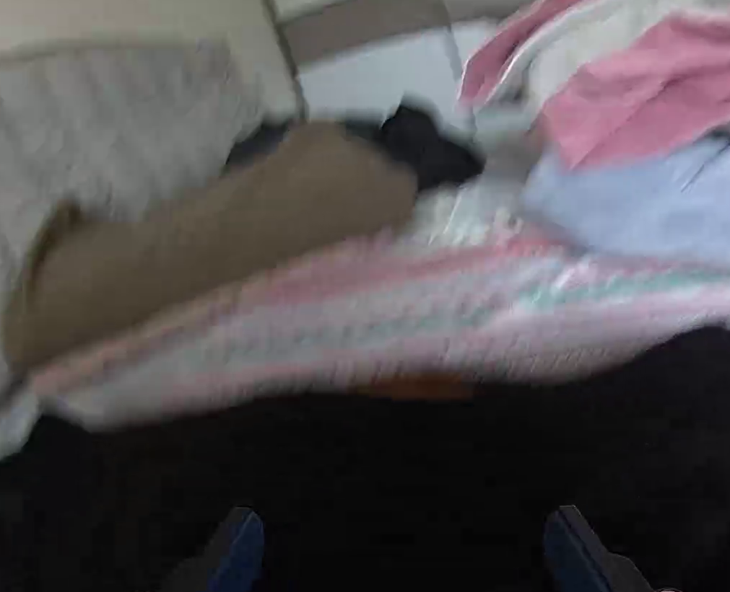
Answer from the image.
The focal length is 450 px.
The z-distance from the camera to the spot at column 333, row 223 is 55 centimeters.
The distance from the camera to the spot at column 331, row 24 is 178 centimeters.
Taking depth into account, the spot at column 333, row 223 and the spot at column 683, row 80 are 42 centimeters apart.
